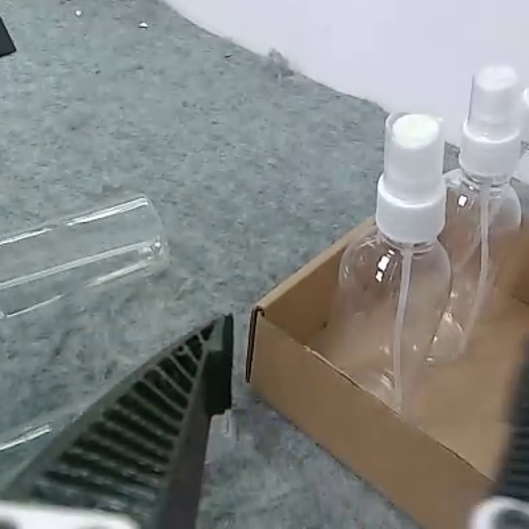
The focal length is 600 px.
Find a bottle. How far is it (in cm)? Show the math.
Position in the image: (392, 291)
Endpoints: (352, 242), (449, 275)
Size in the image = √((449 - 352)² + (275 - 242)²) = 102 px
Real size ≈ 3.8 cm
Depth = focal length · real size / size in the image = 600 · 3.8 / 102 = 22.4 cm
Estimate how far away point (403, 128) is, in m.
0.183
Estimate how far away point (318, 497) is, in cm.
24.0
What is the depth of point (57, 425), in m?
0.251
